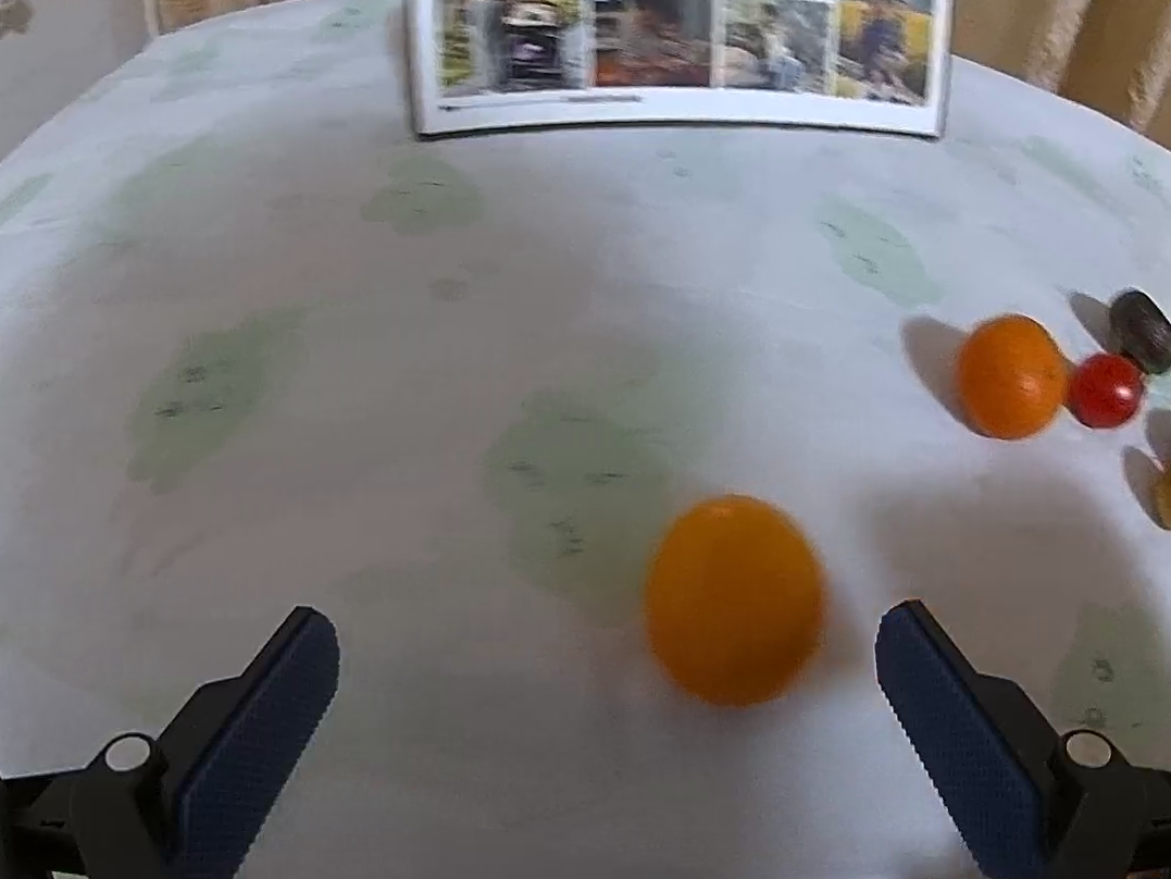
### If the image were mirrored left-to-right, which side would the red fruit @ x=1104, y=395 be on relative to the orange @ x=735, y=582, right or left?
Left

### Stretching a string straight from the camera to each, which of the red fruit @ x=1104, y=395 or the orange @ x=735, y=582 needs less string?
The orange

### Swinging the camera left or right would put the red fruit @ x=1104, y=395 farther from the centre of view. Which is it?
Left

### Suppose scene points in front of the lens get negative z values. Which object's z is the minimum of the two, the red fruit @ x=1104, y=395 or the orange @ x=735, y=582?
The red fruit

